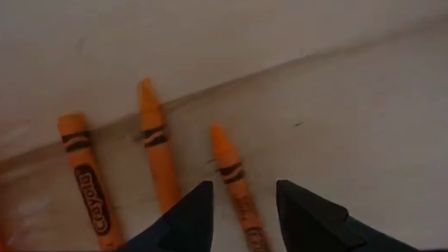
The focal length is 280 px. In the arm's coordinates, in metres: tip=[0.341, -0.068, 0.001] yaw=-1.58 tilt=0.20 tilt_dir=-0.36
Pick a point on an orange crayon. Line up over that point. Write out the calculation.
Orange crayon: at (91, 197)
Spot straight below the gripper: (247, 189)
Gap right in the image ≈ -0.063 m
Gap up in the image ≈ -0.003 m
Image right, in the arm's axes = (cos(yaw), sin(yaw)) = (cos(-1.58), sin(-1.58)) = (-0.009, -1.000)
Image up, in the arm's axes = (-sin(yaw), cos(yaw)) = (1.000, -0.009)
Move = gap right * image right + gap up * image up = -0.063 * (-0.009, -1.000) + (-0.003) * (1.000, -0.009) = (-0.002, 0.063) m
Goal = tip + move = (0.341, -0.068) + (-0.002, 0.063) = (0.339, -0.005) m
Distance to move = sqrt((-0.002)^2 + 0.063^2) = 0.063 m
Lined up already (within 0.02 m)? 0.063 >= 0.02, so no
